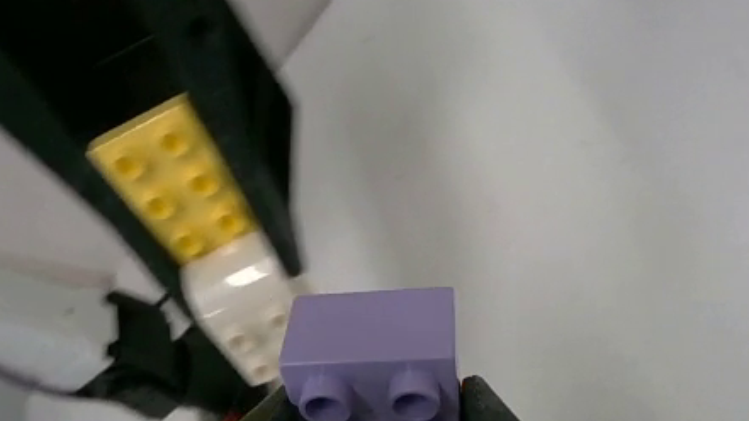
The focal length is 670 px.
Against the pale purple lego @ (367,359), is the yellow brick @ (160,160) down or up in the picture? up
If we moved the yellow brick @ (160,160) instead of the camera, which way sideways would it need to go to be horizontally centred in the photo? right
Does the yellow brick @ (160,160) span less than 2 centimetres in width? no
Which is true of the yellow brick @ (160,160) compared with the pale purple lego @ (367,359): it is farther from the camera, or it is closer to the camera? farther
